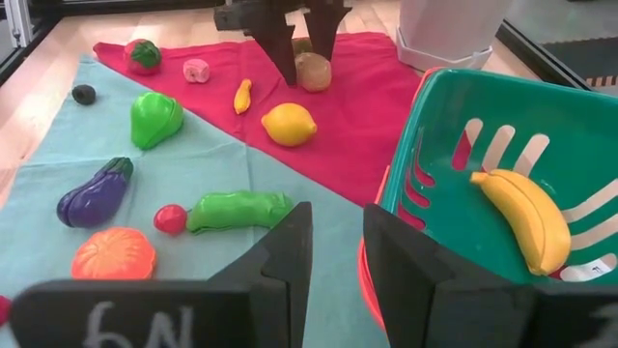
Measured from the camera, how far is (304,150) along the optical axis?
0.33 m

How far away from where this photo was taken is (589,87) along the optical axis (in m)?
0.36

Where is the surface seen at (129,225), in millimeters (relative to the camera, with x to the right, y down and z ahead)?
(-155, 44, 269)

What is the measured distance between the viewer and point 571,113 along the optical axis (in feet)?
0.83

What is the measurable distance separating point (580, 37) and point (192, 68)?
2.82m

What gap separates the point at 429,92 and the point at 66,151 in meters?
0.36

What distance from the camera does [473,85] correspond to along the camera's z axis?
10.69 inches

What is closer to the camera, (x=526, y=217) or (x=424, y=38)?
(x=526, y=217)

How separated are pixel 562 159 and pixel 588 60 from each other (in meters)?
2.42

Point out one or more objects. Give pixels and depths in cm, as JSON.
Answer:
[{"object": "banana", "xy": [522, 217], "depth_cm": 24.2}, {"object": "tub", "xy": [435, 145], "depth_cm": 30.2}]

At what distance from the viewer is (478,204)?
0.28 metres

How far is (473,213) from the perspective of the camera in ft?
0.90

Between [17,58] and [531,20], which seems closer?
[17,58]

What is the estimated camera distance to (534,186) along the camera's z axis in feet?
0.84

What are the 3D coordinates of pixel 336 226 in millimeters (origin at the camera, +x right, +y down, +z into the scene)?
(23, 44, 266)

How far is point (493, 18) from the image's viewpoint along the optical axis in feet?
1.21

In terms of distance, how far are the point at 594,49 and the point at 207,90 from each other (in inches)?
106.06

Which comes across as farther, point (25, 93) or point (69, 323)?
point (25, 93)
